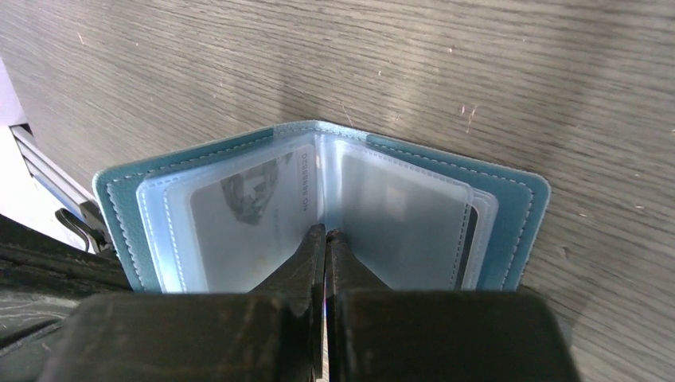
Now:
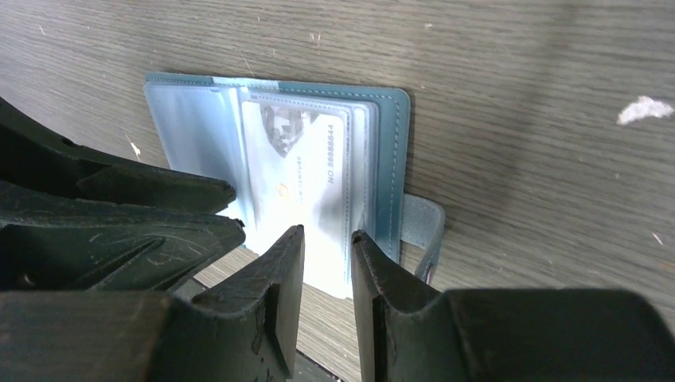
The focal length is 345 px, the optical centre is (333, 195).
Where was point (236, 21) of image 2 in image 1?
[343, 70]
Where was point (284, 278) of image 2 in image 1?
on the gripper
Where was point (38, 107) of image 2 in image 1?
[71, 115]
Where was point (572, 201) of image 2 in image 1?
out of view
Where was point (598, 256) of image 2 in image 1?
out of view
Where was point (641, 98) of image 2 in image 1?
out of view
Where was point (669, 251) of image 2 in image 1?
out of view
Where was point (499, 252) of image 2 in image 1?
out of view
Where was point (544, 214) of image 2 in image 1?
out of view
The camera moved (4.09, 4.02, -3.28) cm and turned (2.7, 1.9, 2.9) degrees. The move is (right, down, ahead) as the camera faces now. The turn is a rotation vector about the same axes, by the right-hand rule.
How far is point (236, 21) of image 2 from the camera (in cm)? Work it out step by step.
Same point in image 1: (343, 70)
Lens distortion: small
Corrected for the turn = (343, 70) rotated by (-2.7, -1.9, -2.9) degrees = (326, 88)
Shift in x = 326 - 236 = 90 px
Pixels from centre = 326 - 333 = -7 px
Depth = (focal length × move right - pixels from centre × move ahead) / shift = (345 × 4.09 - (-7) × (-3.28)) / 90 = (1411.05 - 22.96) / 90 = 1388.09 / 90 = 15.4 cm
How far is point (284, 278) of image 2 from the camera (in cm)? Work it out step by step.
Same point in image 1: it moves with the camera, so can't triangulate
Estimated depth ≈ 9.2 cm
